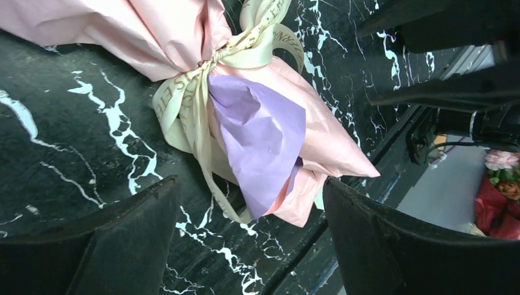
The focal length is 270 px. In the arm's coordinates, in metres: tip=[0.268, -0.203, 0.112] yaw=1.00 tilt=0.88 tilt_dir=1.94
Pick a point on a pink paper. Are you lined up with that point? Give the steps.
Pink paper: at (163, 35)
Going straight down, the gripper lands at: (200, 158)
Offset right in the picture ≈ -0.034 m
Offset up in the picture ≈ 0.078 m
Picture right, in the arm's axes = (cos(yaw), sin(yaw)) = (cos(1.00), sin(1.00)) = (0.540, 0.841)
Picture up, in the arm's axes = (-sin(yaw), cos(yaw)) = (-0.841, 0.540)
Move = offset right × picture right + offset up × picture up = -0.034 × (0.540, 0.841) + 0.078 × (-0.841, 0.540) = (-0.084, 0.014) m
New position = tip + move = (0.268, -0.203) + (-0.084, 0.014) = (0.184, -0.189) m
Length of the move = √((-0.084)² + 0.014²) = 0.085 m
Lined up (within 0.02 m)? 0.085 ≥ 0.02, so no
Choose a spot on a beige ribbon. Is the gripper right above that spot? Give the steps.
Beige ribbon: at (246, 53)
Going straight down, the gripper lands at: (200, 158)
Offset right in the picture ≈ 0.023 m
Offset up in the picture ≈ 0.074 m
Picture right, in the arm's axes = (cos(yaw), sin(yaw)) = (cos(1.00), sin(1.00)) = (0.540, 0.841)
Picture up, in the arm's axes = (-sin(yaw), cos(yaw)) = (-0.841, 0.540)
Move = offset right × picture right + offset up × picture up = 0.023 × (0.540, 0.841) + 0.074 × (-0.841, 0.540) = (-0.050, 0.059) m
New position = tip + move = (0.268, -0.203) + (-0.050, 0.059) = (0.218, -0.144) m
Length of the move = √((-0.050)² + 0.059²) = 0.077 m
Lined up (within 0.02 m)? 0.077 ≥ 0.02, so no
